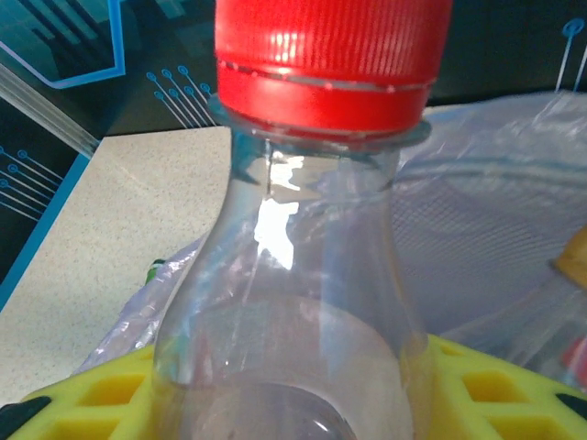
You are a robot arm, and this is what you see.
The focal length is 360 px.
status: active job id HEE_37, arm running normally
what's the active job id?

the active job id is HEE_37.

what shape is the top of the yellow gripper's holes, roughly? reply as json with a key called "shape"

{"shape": "rectangular"}

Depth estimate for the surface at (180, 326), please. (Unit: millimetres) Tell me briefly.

Roughly 82 millimetres from the viewpoint.

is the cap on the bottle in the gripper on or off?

it's on

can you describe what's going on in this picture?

a yellow gripper is holding a clear plastic bottle with a red cap, seen up close. behind it there's a crinkly see-through plastic bag on a pale speckled surface, with part of another clear item at the right edge. the backdrop is dark with blue circuit-style lines.

